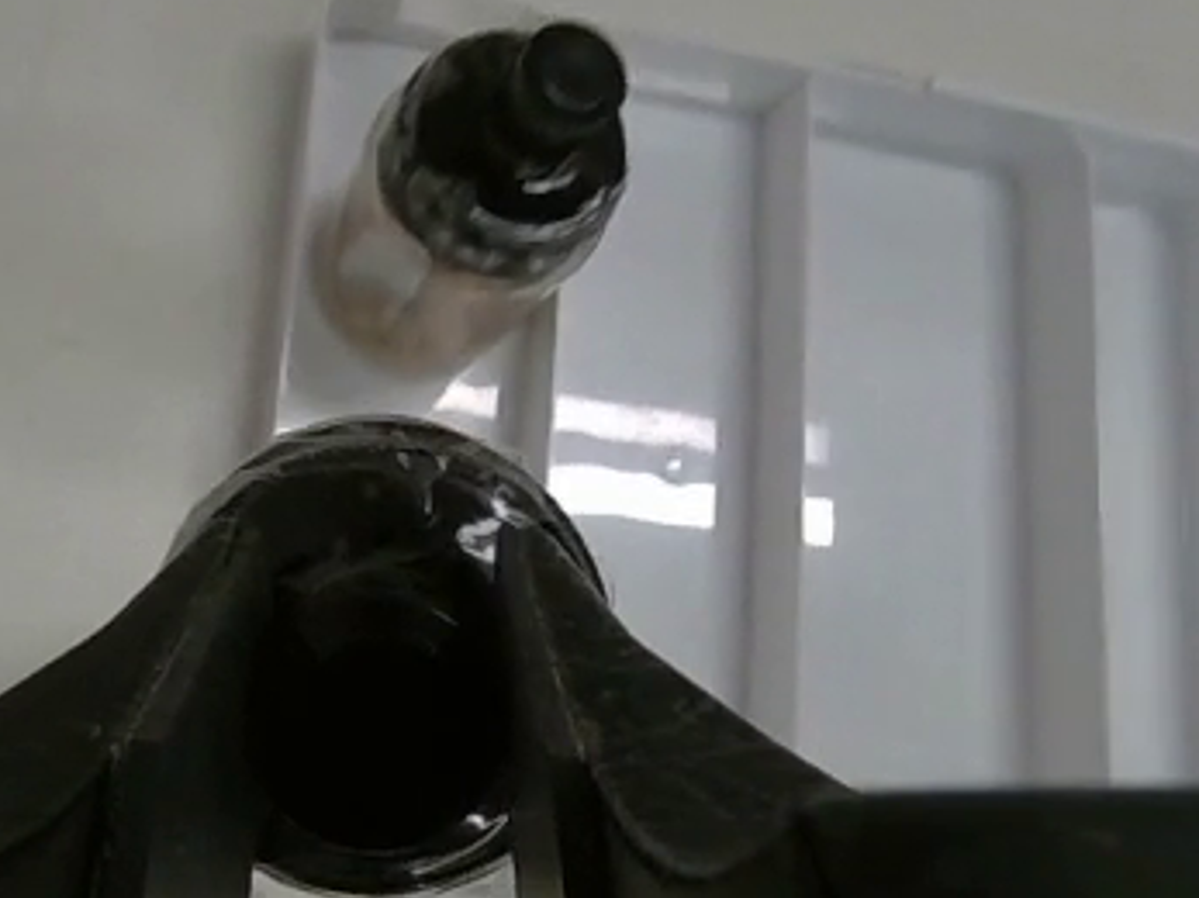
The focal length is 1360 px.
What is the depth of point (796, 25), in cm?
48.0
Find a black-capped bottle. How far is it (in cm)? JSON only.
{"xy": [488, 177], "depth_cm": 31.0}
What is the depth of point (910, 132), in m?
0.46
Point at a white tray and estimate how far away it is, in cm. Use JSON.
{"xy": [896, 402], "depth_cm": 45.2}
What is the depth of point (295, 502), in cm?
15.8
